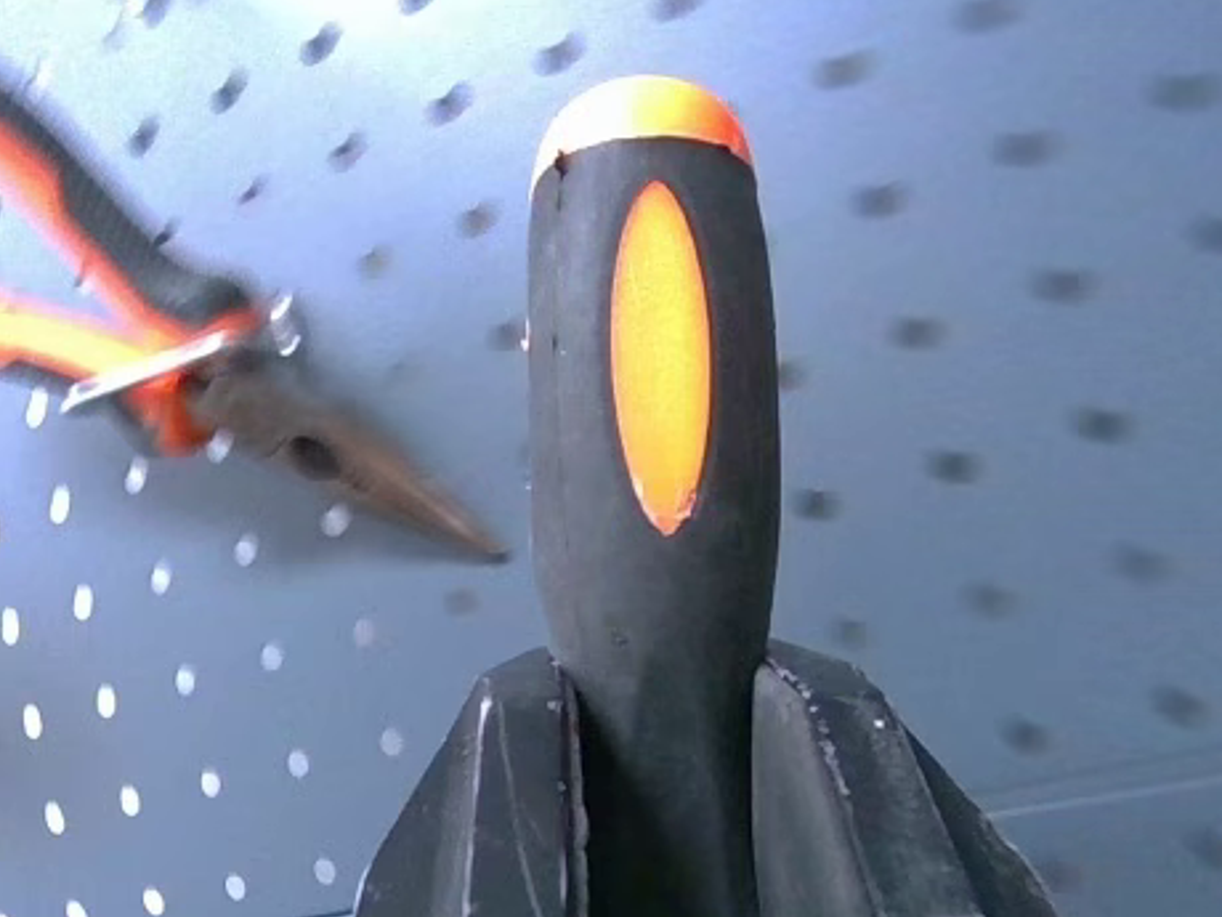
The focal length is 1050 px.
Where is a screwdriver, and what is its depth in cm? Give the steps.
Position in the image: (652, 506)
Endpoints: (550, 632), (767, 626)
Apparent size = sqrt((767 - 550)^2 + (632 - 626)^2) = 217 px
Real size ≈ 1.9 cm
Distance = focal length * real size / apparent size = 1050 * 1.9 / 217 = 9.2 cm
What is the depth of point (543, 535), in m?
0.094
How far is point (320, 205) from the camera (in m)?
0.207
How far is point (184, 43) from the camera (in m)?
0.214
